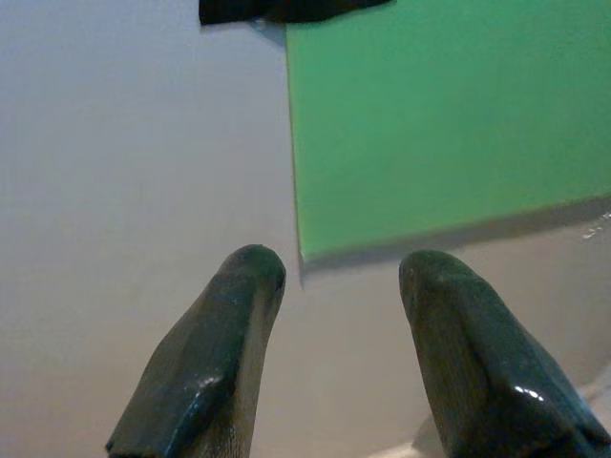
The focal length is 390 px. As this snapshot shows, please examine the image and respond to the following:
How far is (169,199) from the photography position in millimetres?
266

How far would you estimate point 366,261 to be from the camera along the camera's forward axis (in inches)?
14.10

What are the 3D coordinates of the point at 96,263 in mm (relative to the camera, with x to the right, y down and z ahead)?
(-153, 26, 280)

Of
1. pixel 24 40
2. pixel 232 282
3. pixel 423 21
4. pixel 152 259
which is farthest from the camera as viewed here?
pixel 152 259

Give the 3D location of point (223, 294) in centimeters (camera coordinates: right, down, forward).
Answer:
(-1.6, 1.2, 7.1)

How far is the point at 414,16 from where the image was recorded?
0.776 ft

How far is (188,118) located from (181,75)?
1.01 inches

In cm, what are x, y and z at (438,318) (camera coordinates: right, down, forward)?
(2.5, 1.8, 7.6)

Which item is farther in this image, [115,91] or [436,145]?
[436,145]

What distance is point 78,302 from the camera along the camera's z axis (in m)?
0.297

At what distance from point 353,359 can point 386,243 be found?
171 mm

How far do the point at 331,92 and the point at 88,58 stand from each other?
0.139m

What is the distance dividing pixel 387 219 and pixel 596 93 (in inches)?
7.73

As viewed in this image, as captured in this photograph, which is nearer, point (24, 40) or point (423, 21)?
point (24, 40)

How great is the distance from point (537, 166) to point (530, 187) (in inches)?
0.89

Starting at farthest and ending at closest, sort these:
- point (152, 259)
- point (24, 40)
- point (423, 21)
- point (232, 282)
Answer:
point (152, 259)
point (423, 21)
point (24, 40)
point (232, 282)

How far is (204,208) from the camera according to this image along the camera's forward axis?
0.277 meters

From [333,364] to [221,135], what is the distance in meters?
0.304

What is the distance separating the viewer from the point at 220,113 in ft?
0.785

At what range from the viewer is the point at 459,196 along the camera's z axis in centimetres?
33.9

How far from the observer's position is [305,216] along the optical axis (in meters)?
0.304

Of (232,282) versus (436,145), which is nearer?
(232,282)

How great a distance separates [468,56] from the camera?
0.860 ft
